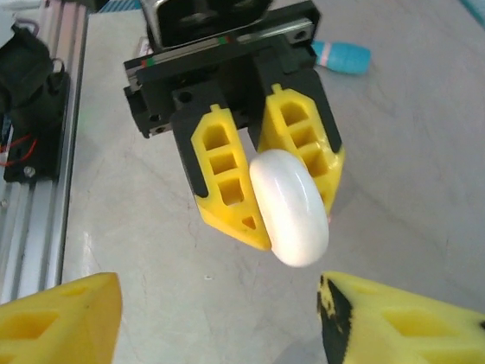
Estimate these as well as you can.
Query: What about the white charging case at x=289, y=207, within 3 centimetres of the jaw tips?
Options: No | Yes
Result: No
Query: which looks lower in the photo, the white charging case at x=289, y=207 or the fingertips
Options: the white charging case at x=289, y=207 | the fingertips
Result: the fingertips
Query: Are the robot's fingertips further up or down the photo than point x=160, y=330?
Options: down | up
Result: up
